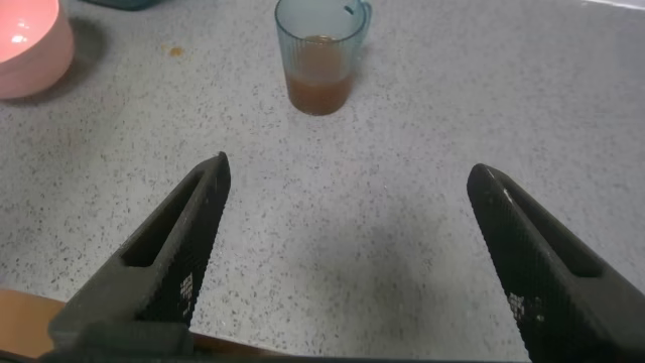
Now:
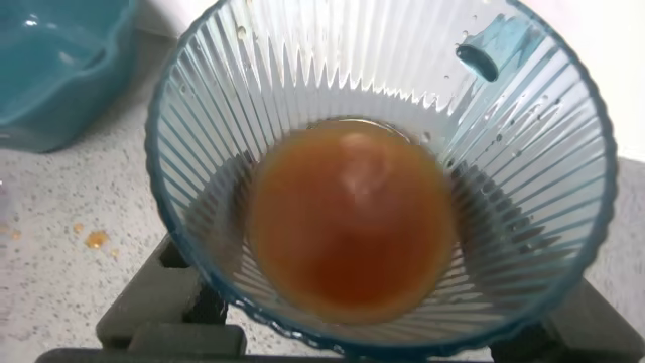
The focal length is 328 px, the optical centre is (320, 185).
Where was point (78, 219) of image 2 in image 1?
[162, 43]
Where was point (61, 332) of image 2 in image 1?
[162, 94]
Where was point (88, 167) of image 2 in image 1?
[164, 17]
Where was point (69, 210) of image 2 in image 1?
[156, 39]
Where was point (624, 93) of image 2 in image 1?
out of view
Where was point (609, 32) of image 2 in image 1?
out of view
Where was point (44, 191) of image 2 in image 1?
[139, 30]
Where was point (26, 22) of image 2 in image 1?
out of view
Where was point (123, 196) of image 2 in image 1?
[190, 30]
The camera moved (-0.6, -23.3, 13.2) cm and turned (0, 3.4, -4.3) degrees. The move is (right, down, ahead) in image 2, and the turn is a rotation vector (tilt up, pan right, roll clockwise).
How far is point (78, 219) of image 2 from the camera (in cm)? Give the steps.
In image 1: (162, 43)
Lens distortion: small
Corrected for the turn = (162, 43) rotated by (0, -3.4, 4.3) degrees = (149, 26)
Disparity in y = 26 − 219 = -193 px
Pixels from centre = 26 − 185 = -159 px
Depth = (focal length × move down − pixels from centre × move ahead) / disparity = (328 × (-23.3) − (-159) × 13.2) / (-193) = (-7642.4 − (-2098.8)) / (-193) = -5543.6 / (-193) = 28.7 cm
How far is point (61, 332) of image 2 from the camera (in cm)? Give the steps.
In image 1: (162, 94)
Lens distortion: small
Corrected for the turn = (162, 94) rotated by (0, -3.4, 4.3) degrees = (145, 79)
Disparity in y = 79 − 332 = -253 px
Pixels from centre = 79 − 185 = -106 px
Depth = (focal length × move down − pixels from centre × move ahead) / disparity = (328 × (-23.3) − (-106) × 13.2) / (-253) = (-7642.4 − (-1399.2)) / (-253) = -6243.2 / (-253) = 24.7 cm
